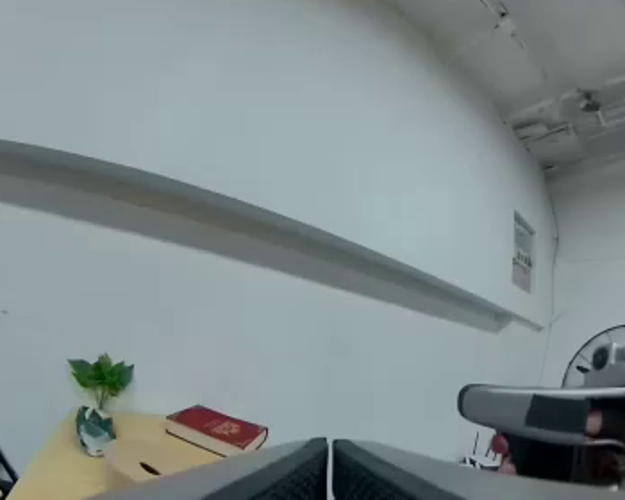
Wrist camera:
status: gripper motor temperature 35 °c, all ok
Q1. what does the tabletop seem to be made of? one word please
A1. wood

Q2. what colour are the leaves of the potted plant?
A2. green

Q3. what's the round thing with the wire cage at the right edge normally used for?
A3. moving air to cool people

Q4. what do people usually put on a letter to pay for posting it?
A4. a postage stamp

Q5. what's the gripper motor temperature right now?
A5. 35 °c

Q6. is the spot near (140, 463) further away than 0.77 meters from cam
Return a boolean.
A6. false

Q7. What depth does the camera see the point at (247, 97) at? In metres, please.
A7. around 0.94 meters

